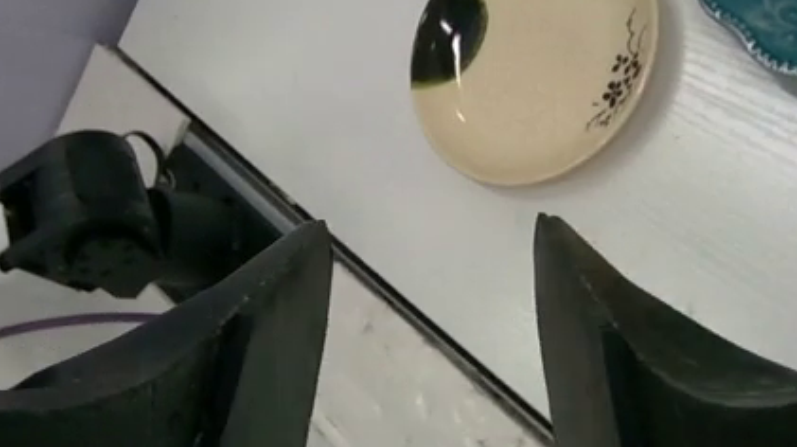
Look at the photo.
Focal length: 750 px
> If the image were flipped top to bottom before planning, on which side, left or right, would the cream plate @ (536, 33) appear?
right
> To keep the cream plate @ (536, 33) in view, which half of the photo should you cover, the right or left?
left
